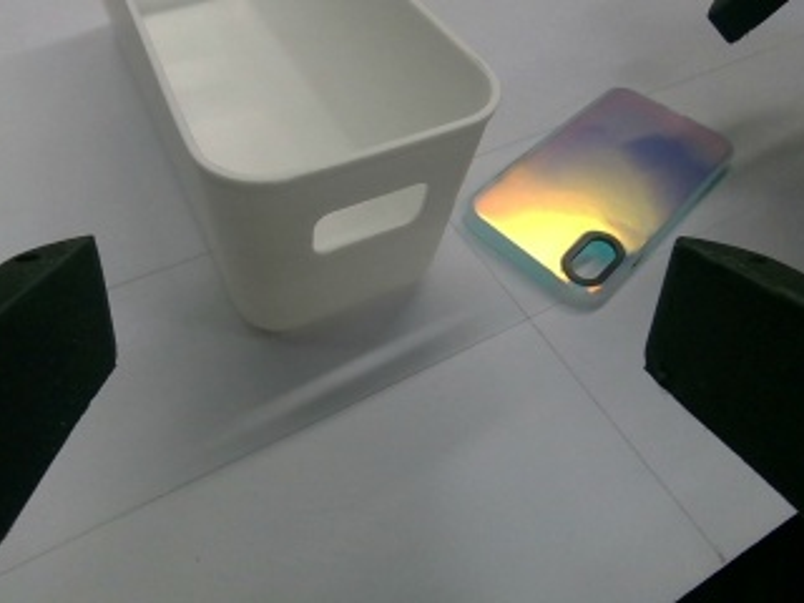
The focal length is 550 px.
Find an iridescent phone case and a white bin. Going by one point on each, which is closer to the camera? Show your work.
Iridescent phone case: pixel (589, 197), depth ≈ 26.1 cm
White bin: pixel (322, 99), depth ≈ 29.7 cm
Compare the depths: 26.1 < 29.7
Answer: iridescent phone case
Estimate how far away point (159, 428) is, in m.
0.20
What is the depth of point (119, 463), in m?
0.19
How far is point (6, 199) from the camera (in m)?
0.26
